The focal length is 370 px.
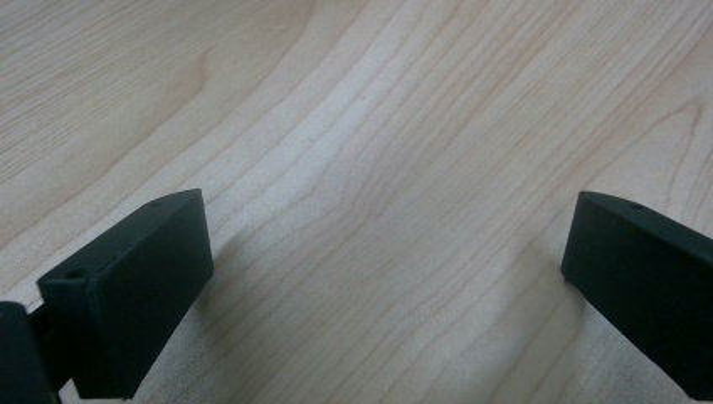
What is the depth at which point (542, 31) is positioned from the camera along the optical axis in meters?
0.136

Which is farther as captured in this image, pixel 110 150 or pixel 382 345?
pixel 110 150

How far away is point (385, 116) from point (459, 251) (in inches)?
1.93

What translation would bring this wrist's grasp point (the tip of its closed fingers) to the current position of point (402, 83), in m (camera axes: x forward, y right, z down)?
(0.012, 0.006, -0.047)

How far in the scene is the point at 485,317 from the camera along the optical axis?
3.65 inches

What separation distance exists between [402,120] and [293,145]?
36mm

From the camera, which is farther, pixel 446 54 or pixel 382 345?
pixel 446 54

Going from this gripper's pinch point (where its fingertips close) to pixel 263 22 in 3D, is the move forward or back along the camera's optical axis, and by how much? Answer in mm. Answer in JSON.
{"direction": "forward", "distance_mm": 25}

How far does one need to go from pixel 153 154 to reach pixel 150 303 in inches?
2.53

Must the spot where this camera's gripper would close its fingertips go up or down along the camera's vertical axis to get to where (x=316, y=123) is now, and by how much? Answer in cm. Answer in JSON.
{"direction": "up", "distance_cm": 3.2}

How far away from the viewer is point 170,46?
132mm

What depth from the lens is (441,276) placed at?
0.097 m

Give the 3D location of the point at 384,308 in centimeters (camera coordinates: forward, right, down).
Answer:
(9.4, 0.8, 2.8)

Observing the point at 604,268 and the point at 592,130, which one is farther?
the point at 592,130

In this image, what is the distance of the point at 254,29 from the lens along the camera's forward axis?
0.446 feet

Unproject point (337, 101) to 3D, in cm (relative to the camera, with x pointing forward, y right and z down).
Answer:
(12.1, -0.6, -3.3)

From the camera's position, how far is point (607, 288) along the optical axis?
2.95 inches

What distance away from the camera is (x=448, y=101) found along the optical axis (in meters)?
0.121

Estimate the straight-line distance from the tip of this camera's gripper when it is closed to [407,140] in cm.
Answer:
2.7

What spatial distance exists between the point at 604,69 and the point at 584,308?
0.284 feet

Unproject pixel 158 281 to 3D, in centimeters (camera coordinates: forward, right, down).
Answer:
(6.7, -3.6, 1.5)

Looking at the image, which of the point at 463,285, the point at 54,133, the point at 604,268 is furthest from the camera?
the point at 54,133

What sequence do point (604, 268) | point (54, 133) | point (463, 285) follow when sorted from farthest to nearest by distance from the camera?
1. point (54, 133)
2. point (463, 285)
3. point (604, 268)

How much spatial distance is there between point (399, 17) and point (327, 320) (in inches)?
4.45

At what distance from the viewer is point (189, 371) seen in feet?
0.288

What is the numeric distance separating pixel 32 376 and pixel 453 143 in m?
0.107

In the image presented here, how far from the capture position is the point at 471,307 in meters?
0.094
